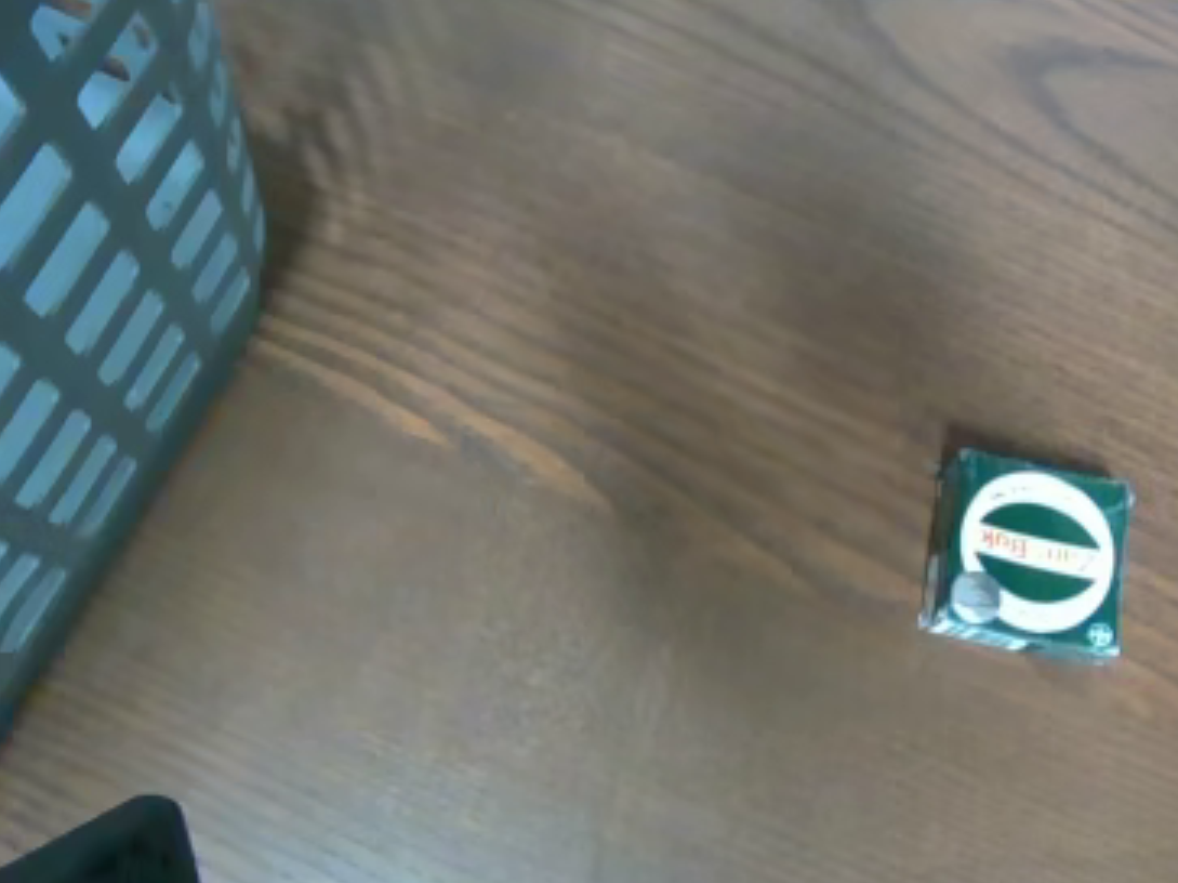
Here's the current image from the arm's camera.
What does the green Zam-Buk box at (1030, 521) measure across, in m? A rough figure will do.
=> 0.06
